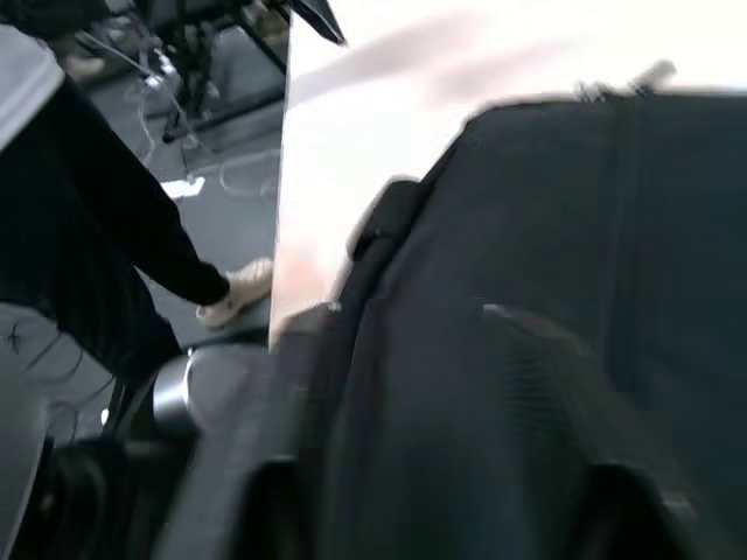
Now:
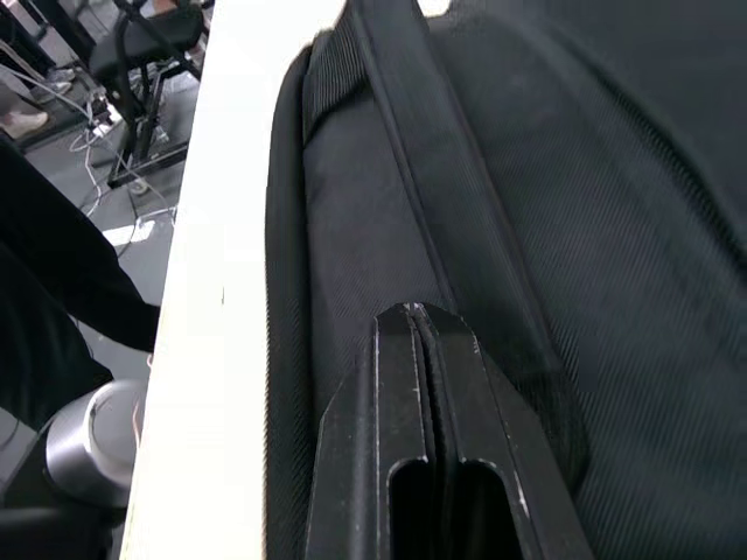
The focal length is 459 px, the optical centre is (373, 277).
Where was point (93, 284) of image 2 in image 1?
[157, 242]
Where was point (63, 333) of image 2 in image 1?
[133, 286]
